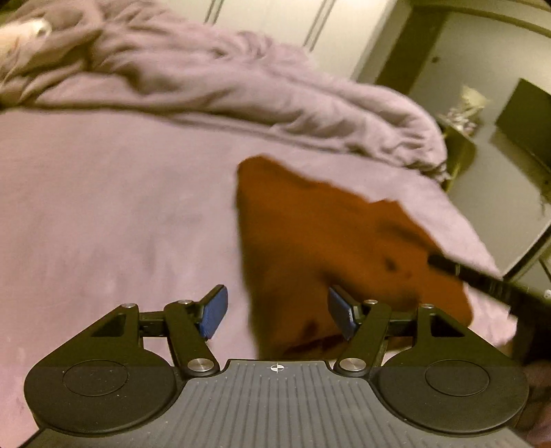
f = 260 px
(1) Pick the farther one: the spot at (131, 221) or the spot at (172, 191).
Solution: the spot at (172, 191)
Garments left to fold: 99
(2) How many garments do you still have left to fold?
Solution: I have 99 garments left to fold.
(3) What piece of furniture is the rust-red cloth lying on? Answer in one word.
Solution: Bed
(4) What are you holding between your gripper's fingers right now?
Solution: Nothing, the fingers are open
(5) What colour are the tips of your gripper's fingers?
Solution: Bright blue
